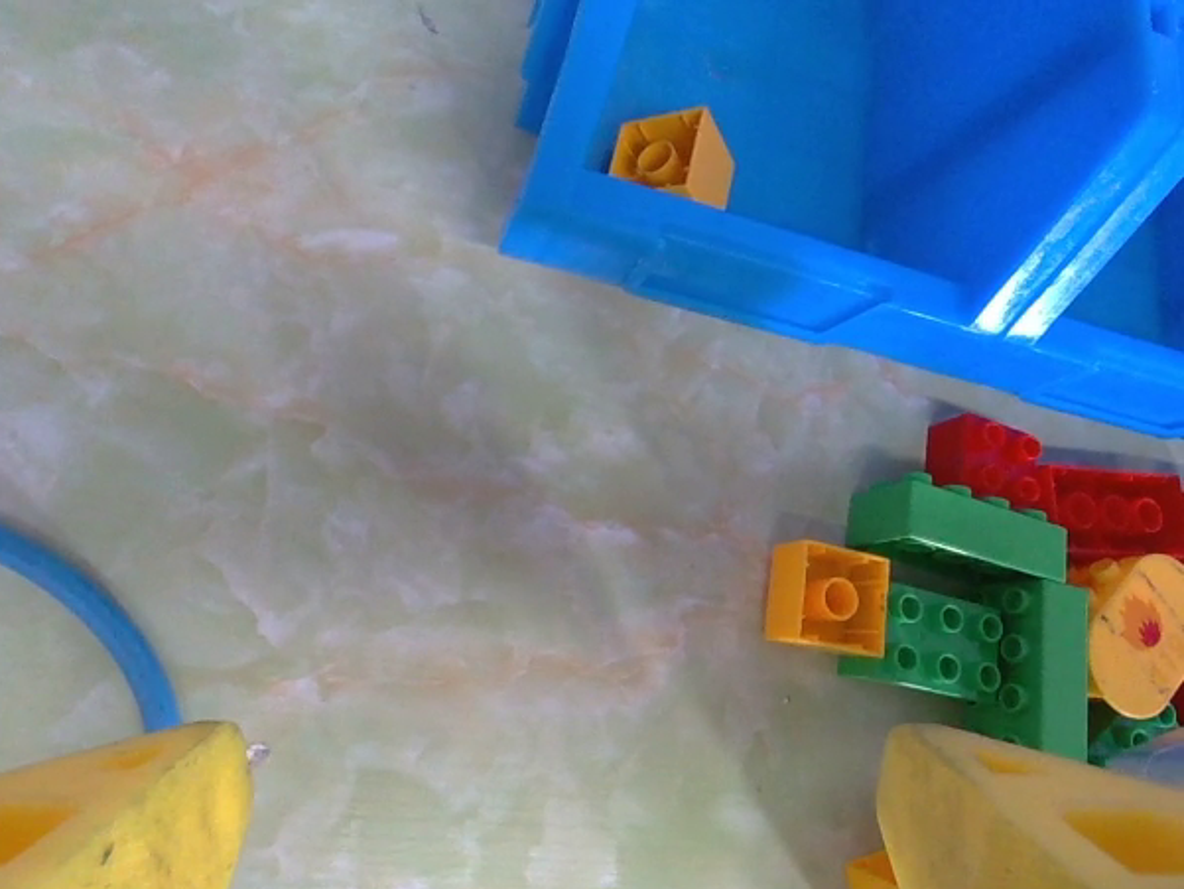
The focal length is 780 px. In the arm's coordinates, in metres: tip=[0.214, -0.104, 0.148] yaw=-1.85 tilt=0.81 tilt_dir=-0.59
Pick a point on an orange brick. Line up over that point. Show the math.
Orange brick: at (830, 594)
Going straight down, the gripper lands at: (419, 686)
Error right in the image ≈ 0.127 m
Error up in the image ≈ 0.030 m
Image right, in the arm's axes = (cos(yaw), sin(yaw)) = (cos(-1.85), sin(-1.85)) = (-0.276, -0.961)
Image up, in the arm's axes = (-sin(yaw), cos(yaw)) = (0.961, -0.276)
Move = error right * image right + error up * image up = 0.127 * (-0.276, -0.961) + 0.030 * (0.961, -0.276) = (-0.006, -0.130) m
Target = tip + move = (0.214, -0.104) + (-0.006, -0.130) = (0.208, -0.234) m
Length of the move = sqrt((-0.006)^2 + (-0.130)^2) = 0.130 m
Lined up before moving (within 0.02 m)? 0.130 >= 0.02, so no
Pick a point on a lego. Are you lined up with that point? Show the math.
Lego: at (674, 156)
Going straight down, the gripper lands at: (419, 686)
Error right in the image ≈ 0.068 m
Error up in the image ≈ 0.166 m
Image right, in the arm's axes = (cos(yaw), sin(yaw)) = (cos(-1.85), sin(-1.85)) = (-0.276, -0.961)
Image up, in the arm's axes = (-sin(yaw), cos(yaw)) = (0.961, -0.276)
Move = error right * image right + error up * image up = 0.068 * (-0.276, -0.961) + 0.166 * (0.961, -0.276) = (0.141, -0.111) m
Target = tip + move = (0.214, -0.104) + (0.141, -0.111) = (0.355, -0.215) m
Length of the move = sqrt(0.141^2 + (-0.111)^2) = 0.179 m
Lined up (within 0.02 m)? 0.179 >= 0.02, so no
